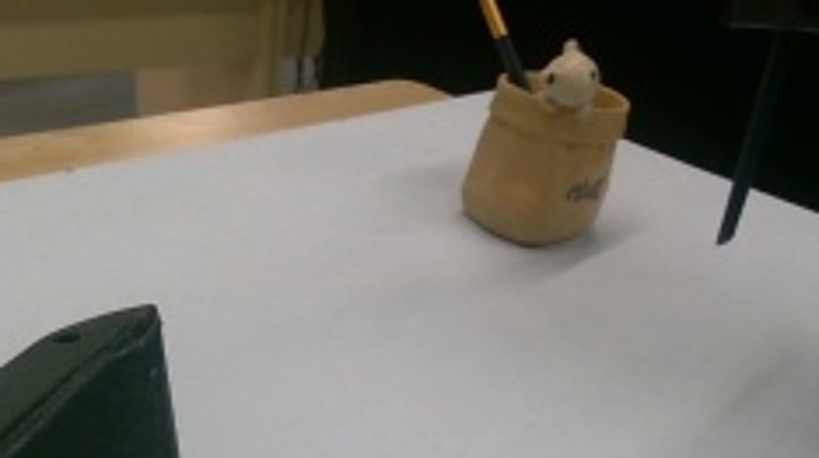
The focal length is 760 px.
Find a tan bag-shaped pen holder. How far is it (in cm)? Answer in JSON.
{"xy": [544, 152], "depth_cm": 39.2}
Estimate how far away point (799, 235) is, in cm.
50.7
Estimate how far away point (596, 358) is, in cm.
33.5
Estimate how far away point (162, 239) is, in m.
0.351
